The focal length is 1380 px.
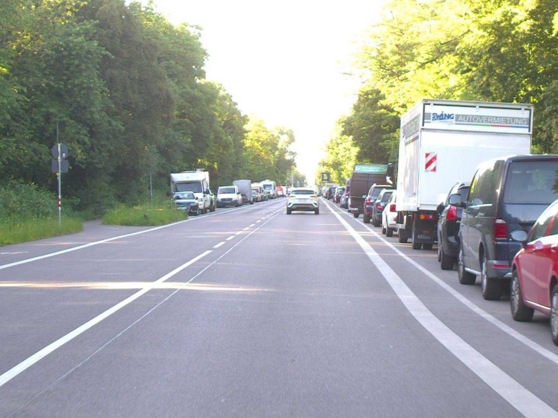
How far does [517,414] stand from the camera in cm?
941

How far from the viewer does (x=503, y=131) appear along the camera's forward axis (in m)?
31.4

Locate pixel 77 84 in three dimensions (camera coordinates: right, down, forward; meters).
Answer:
(-10.88, -6.66, 74.44)

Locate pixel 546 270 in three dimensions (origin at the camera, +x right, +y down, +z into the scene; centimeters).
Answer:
(279, 63, 1442)

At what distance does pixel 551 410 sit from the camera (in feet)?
31.5

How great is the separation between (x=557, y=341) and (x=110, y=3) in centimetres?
6658

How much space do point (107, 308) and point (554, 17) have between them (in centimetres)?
3183

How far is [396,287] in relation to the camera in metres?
21.1

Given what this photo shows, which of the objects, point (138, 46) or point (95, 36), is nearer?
point (95, 36)

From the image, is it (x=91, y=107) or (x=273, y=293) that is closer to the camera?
(x=273, y=293)

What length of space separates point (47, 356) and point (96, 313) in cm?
437

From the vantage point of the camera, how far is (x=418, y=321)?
15.9 m

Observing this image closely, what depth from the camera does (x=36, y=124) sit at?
68.2 metres

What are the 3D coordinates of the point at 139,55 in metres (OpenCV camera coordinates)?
(-8.01, -8.76, 79.03)

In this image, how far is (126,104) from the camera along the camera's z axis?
3048 inches

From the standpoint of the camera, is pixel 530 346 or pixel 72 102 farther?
pixel 72 102

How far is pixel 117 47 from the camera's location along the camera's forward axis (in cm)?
7775

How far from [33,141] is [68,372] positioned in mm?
58800

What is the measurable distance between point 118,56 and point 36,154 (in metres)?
12.3

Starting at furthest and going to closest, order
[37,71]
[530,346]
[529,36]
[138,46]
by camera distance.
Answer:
1. [138,46]
2. [37,71]
3. [529,36]
4. [530,346]

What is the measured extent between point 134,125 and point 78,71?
176 inches

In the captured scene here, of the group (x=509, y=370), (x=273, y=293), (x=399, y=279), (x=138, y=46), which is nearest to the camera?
(x=509, y=370)

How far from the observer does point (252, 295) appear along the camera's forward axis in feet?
63.3
